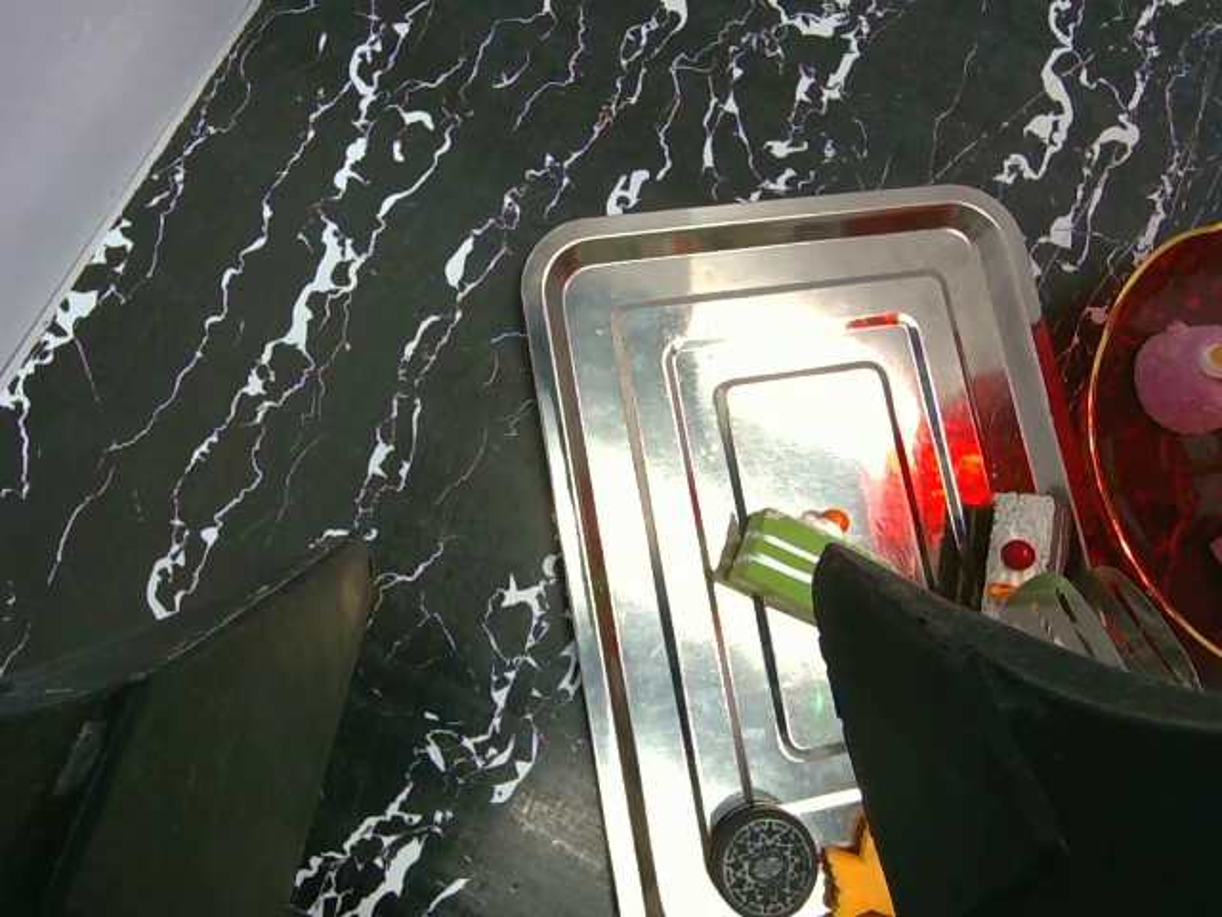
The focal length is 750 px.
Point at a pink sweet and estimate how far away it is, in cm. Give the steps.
Pixel: (1186, 371)
Edges: (1178, 319), (1178, 432)
Size in the image = 432 − 319 = 113 px
Real size ≈ 5.7 cm
Distance from the camera = focal length × real size / size in the image = 750 × 5.7 / 113 = 37.8 cm
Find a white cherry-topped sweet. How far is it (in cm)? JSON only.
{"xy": [1018, 545], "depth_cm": 32.3}
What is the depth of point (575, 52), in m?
0.38
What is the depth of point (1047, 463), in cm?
36.7
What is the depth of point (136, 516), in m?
0.32
